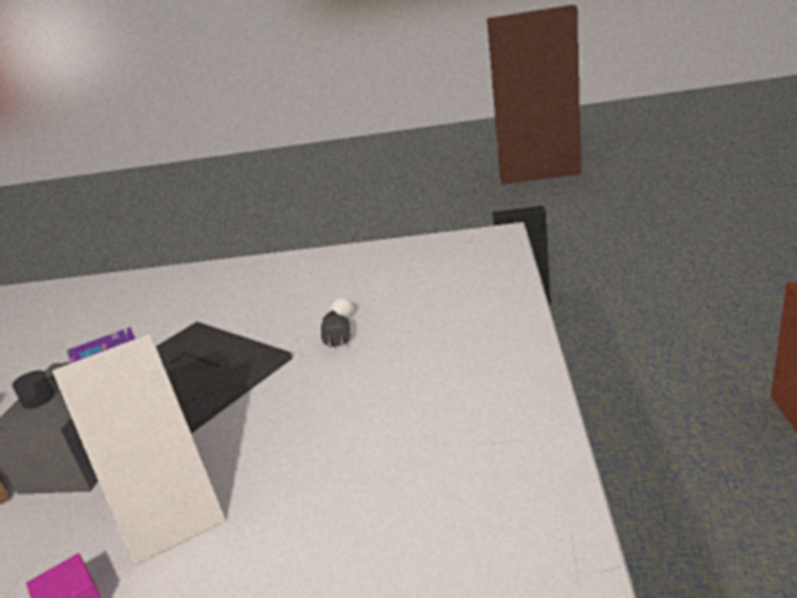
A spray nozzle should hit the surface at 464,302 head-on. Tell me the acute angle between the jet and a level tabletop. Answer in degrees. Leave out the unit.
90

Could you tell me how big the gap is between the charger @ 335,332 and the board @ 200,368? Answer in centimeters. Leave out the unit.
3.4

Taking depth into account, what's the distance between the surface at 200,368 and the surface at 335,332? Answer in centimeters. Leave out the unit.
14.6

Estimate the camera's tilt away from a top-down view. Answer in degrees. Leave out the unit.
62

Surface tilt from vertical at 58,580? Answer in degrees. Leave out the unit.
90

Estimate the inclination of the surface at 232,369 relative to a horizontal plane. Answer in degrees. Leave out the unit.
0

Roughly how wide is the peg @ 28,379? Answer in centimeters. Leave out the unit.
2.7

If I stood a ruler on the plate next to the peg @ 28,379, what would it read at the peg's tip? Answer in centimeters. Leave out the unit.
2.1

